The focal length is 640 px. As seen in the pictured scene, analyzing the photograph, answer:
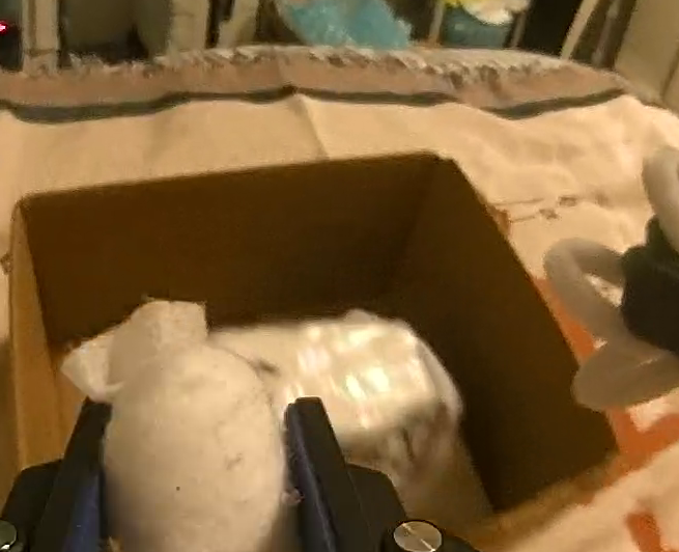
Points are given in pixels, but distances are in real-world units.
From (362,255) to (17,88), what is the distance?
298 mm

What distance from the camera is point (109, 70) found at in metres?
0.483

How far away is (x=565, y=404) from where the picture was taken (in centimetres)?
25.8

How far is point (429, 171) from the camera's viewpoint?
33.3cm

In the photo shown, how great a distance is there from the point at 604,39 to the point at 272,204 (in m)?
2.523

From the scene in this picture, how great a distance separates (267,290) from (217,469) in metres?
0.255

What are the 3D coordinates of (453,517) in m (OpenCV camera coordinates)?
(0.059, 0.115, 0.292)

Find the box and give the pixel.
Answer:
[39,305]

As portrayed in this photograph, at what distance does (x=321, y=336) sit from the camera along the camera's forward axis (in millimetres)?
216

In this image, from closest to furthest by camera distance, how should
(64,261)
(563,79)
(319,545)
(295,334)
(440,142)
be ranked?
1. (319,545)
2. (295,334)
3. (64,261)
4. (440,142)
5. (563,79)

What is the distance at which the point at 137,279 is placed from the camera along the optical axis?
307 millimetres

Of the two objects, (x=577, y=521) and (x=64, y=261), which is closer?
(x=64, y=261)

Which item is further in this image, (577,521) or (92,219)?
(577,521)

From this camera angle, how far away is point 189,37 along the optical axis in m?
1.679

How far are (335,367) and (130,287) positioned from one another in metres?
0.146

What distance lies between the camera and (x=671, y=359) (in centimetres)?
14.5

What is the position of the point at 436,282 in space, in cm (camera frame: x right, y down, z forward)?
(5.3, 0.4, 34.7)

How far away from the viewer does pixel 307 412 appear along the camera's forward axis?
113mm
